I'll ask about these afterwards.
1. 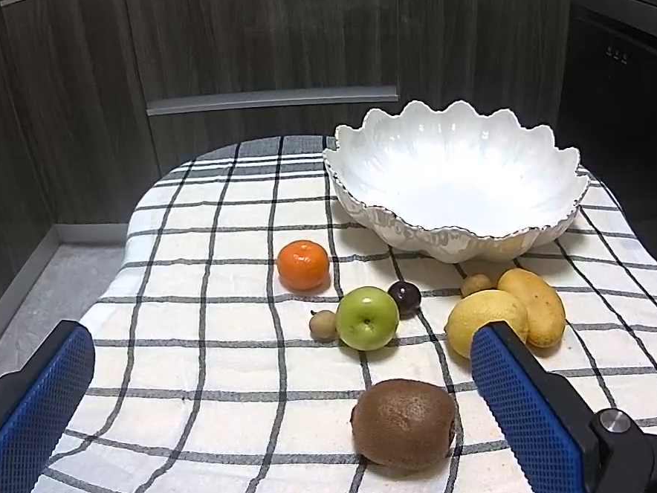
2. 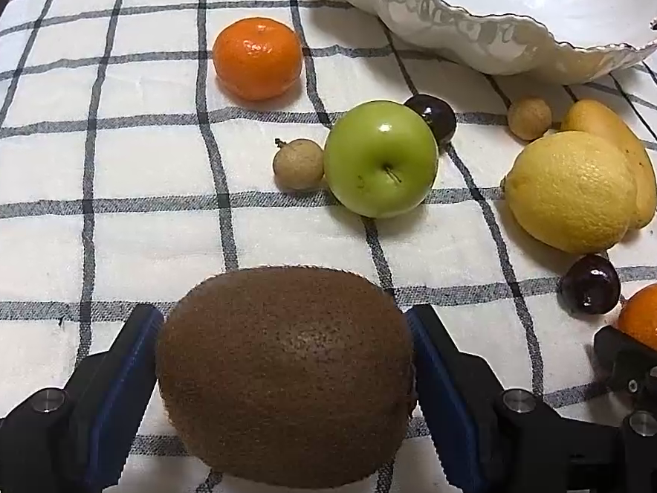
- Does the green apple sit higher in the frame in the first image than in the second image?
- No.
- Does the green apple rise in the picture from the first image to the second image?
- Yes.
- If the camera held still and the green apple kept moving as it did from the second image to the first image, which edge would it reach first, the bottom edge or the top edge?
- The bottom edge.
